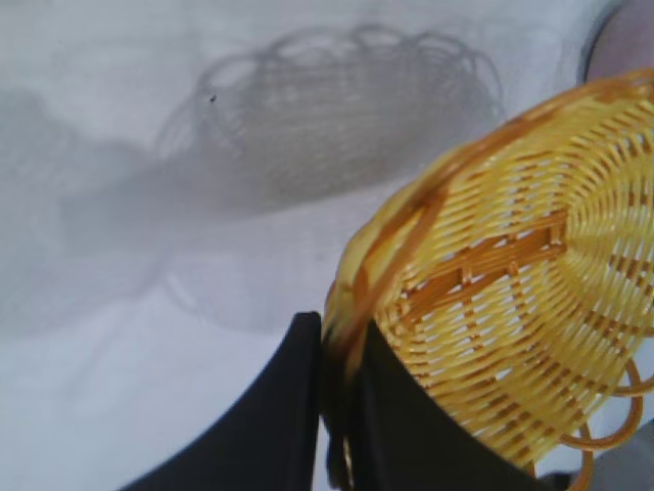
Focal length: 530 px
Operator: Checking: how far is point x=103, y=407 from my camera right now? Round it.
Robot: 19 cm
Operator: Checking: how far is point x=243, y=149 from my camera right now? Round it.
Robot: 20 cm
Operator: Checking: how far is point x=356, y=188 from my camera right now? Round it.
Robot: 23 cm
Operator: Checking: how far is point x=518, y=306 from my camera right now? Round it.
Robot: 20 cm
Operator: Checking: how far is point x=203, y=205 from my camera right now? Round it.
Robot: 19 cm
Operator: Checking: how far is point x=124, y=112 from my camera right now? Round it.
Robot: 17 cm
